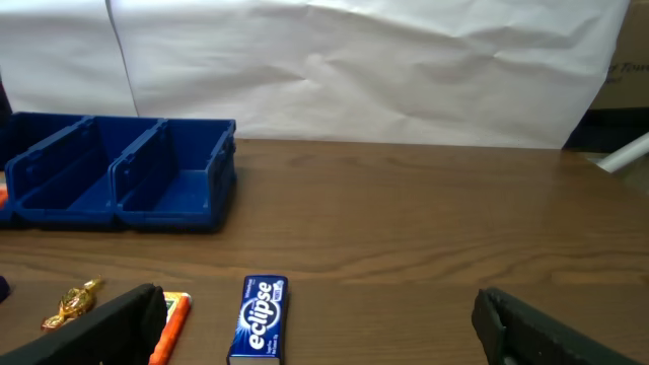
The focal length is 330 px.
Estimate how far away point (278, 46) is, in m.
0.520
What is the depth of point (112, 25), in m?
0.497
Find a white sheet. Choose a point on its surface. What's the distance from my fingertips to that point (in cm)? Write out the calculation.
Where the fingertips would meet: at (323, 287), depth: about 9.9 cm
White sheet: at (335, 70), depth: about 54.4 cm
Ahead = object depth - fingertip depth = 54.4 - 9.9 = 44.5 cm
Right of the fingertips: about 2.0 cm
Down from the fingertips: about -22.0 cm
Total distance = sqrt(ahead^2 + right^2 + down^2) = sqrt(44.5^2 + 2.0^2 + (-22.0)^2) = 49.7 cm
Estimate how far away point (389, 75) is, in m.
0.553
